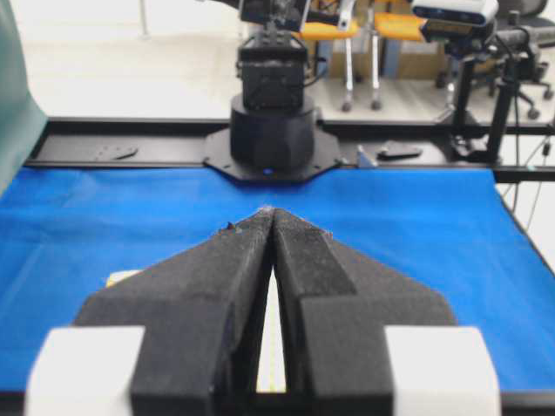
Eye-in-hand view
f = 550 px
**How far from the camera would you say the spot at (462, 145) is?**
About 93.8 cm

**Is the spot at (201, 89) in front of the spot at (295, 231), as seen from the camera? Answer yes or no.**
No

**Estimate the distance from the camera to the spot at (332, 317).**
About 7.6 cm

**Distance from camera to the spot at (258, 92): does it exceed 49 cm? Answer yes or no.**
Yes

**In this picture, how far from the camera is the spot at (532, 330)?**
About 55.7 cm

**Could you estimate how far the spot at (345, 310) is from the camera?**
About 7.7 cm

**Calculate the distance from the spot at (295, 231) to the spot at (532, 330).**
About 51.1 cm

